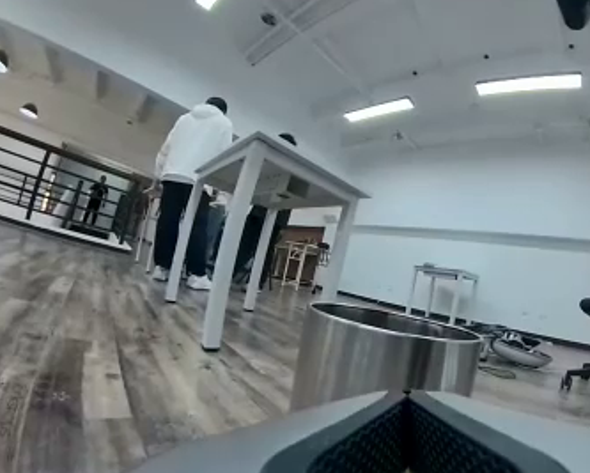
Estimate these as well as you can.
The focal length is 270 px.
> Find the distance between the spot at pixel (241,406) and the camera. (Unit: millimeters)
592
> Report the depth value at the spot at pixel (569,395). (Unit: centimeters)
60.8
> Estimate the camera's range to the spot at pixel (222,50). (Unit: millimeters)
4179
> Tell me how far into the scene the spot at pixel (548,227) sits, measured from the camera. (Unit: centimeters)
255.5
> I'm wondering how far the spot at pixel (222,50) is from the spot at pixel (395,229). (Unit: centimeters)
427.5
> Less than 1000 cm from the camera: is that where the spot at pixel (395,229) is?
yes
